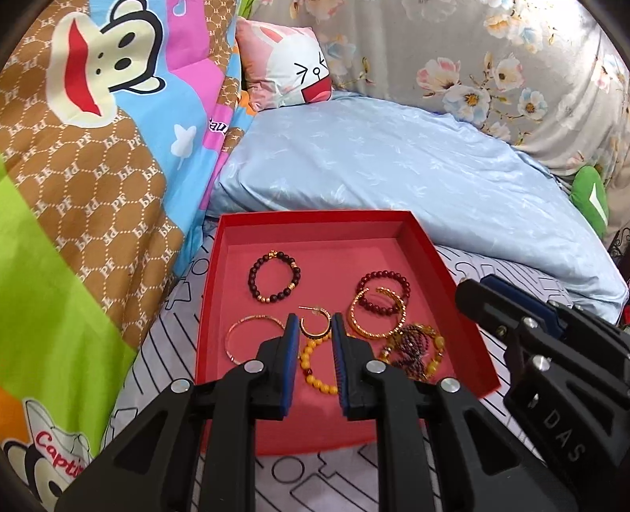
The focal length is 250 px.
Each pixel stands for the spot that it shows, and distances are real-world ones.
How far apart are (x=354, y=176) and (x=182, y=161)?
0.255 meters

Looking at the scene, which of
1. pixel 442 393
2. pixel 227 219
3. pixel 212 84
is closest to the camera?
pixel 442 393

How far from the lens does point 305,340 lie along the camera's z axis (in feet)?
0.724

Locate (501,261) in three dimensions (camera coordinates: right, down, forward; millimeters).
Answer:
(306, 9, 315)

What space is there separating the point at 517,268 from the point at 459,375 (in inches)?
9.86

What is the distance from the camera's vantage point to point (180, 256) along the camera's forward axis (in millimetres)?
273

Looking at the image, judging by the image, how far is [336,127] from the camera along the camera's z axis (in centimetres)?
54.9

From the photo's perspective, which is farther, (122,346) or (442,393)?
(122,346)

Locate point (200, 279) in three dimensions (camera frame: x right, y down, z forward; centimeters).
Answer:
(-13.1, 2.7, 25.9)

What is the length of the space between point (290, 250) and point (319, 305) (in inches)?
3.25

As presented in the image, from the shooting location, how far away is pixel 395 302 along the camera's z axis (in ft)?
0.842

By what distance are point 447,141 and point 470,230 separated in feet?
1.607

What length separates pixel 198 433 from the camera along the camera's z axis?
2.24 inches

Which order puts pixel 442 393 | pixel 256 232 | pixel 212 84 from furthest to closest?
1. pixel 212 84
2. pixel 256 232
3. pixel 442 393

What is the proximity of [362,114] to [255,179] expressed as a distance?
1.717 ft

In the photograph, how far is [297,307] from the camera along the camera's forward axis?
0.246 m

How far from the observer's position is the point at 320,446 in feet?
0.503

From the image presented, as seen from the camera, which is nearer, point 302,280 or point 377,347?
point 377,347

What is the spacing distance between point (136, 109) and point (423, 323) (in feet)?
1.300

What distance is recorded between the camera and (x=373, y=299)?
259mm

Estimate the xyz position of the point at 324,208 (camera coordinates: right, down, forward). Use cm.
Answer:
(1.3, -6.5, 33.4)

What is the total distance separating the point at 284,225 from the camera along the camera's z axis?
0.288m
